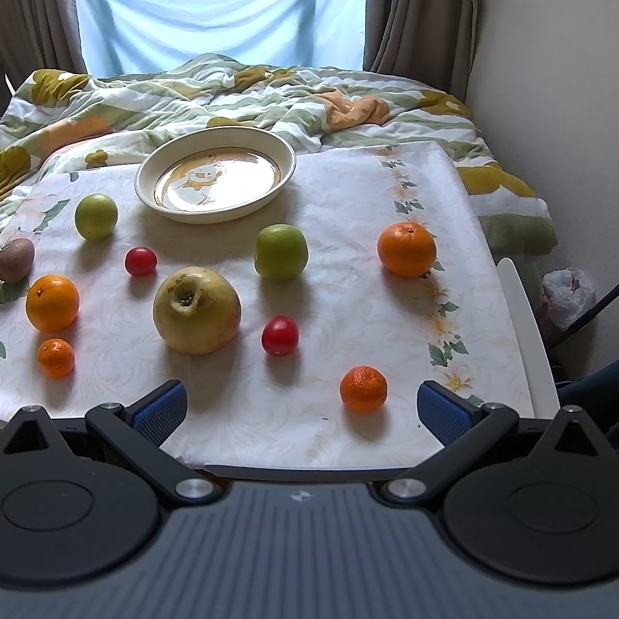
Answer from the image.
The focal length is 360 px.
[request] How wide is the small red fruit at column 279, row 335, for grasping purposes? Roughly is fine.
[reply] ~3 cm
